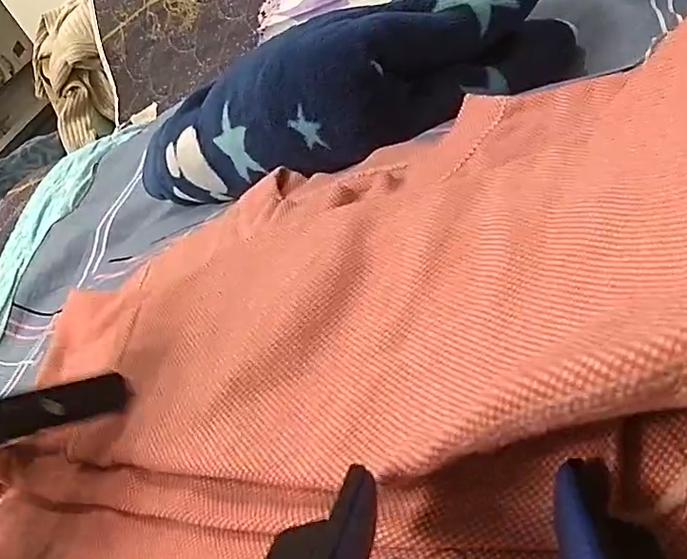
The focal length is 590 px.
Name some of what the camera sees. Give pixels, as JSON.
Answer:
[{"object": "salmon shirt", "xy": [558, 317]}]

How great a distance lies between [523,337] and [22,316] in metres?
0.676

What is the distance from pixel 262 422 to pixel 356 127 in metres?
0.169

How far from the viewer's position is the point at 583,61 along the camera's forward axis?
0.350 meters

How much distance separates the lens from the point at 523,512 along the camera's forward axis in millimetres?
109

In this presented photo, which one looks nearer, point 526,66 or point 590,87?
point 590,87

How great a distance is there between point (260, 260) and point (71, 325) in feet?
0.582

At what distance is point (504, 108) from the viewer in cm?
23.2

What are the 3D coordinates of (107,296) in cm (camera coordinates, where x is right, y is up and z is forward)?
(-14.6, -0.8, 34.3)

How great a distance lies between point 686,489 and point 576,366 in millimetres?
34

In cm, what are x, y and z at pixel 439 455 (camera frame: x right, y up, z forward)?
(1.9, -3.7, 11.8)

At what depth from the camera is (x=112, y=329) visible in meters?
0.304

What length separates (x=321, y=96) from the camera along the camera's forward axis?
291 mm

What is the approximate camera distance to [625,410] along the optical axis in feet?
0.288

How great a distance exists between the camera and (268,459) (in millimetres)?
156

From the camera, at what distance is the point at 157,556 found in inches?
6.84

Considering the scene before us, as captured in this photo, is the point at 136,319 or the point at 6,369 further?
the point at 6,369

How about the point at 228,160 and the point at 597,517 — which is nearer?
the point at 597,517
